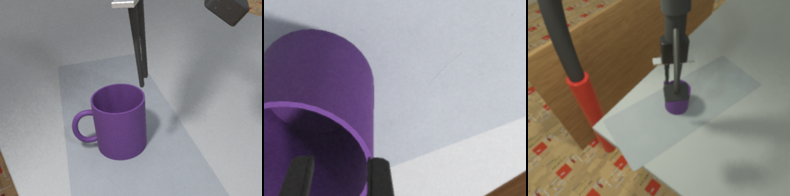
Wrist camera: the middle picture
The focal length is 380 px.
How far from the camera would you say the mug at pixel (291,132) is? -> 28.9 centimeters.
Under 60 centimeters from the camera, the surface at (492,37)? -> Yes.
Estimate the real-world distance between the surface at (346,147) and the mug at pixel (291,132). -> 4.9 centimeters.
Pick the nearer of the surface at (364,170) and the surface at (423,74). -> The surface at (364,170).
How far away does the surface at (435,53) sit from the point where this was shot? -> 27.6 centimeters.
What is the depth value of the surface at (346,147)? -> 27.3 centimeters.
